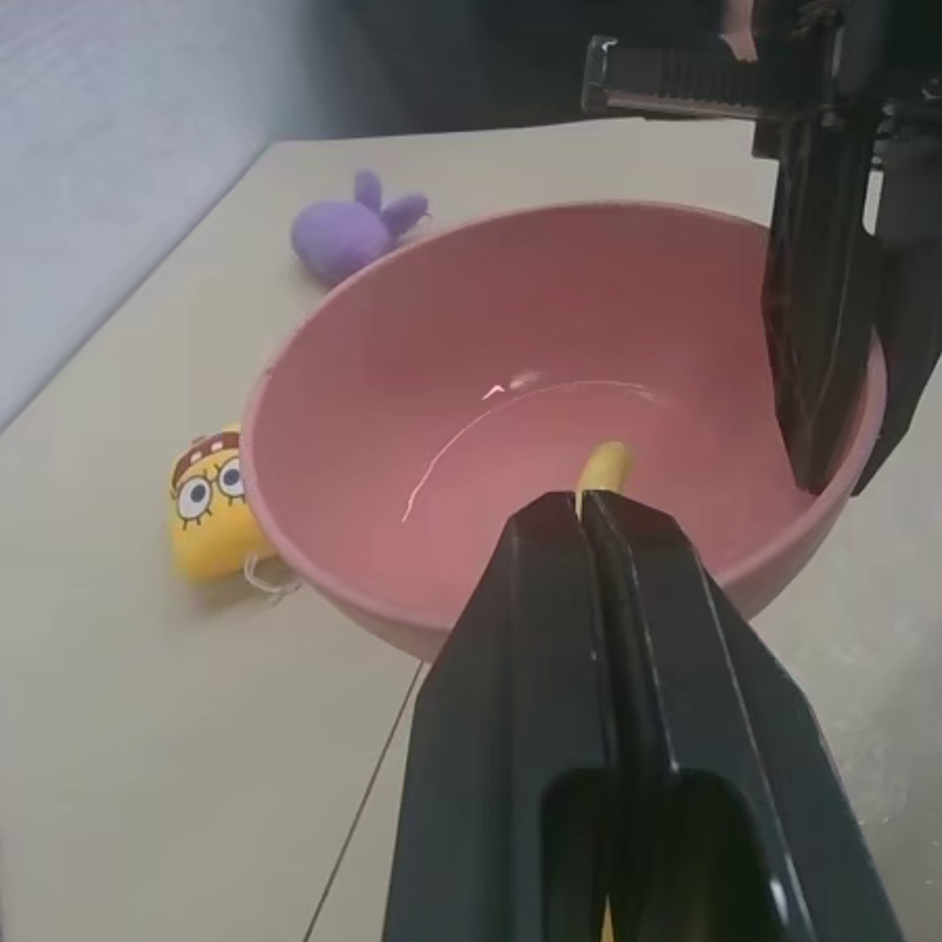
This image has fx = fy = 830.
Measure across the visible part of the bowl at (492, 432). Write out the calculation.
True size ~ 12.1 cm
Edges: (243, 465), (884, 381)
Apparent size = sqrt((884 - 243)**2 + (465 - 381)**2) = 646 px
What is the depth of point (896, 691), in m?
0.28
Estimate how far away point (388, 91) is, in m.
0.87
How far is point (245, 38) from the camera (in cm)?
72.9
